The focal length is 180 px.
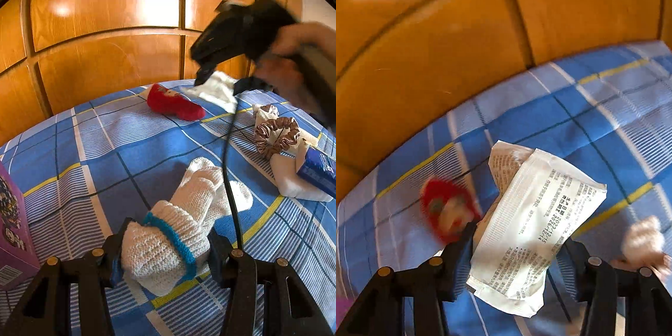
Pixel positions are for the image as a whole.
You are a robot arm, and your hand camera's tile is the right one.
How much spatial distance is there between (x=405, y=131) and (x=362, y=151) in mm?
105

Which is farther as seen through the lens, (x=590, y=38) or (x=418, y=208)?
(x=590, y=38)

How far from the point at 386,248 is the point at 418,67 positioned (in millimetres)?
260

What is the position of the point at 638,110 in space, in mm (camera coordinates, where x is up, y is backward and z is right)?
(75, -173, 166)

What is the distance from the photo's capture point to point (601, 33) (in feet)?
0.782

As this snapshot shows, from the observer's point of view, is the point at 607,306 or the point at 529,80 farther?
the point at 529,80

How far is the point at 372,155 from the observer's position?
0.291 meters

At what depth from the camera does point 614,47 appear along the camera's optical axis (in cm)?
23.7

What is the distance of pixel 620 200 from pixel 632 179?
0.087 ft

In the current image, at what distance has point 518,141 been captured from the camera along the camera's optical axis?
20.4 centimetres

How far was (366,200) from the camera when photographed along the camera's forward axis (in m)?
0.256

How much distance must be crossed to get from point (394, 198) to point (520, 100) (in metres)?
0.228

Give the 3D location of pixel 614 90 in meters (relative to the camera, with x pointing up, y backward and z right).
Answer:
(0.108, -0.195, 0.147)

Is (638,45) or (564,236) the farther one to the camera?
(638,45)

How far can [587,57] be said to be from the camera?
0.783ft

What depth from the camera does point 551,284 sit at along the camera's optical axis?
13.3cm

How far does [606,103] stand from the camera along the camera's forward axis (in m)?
0.191
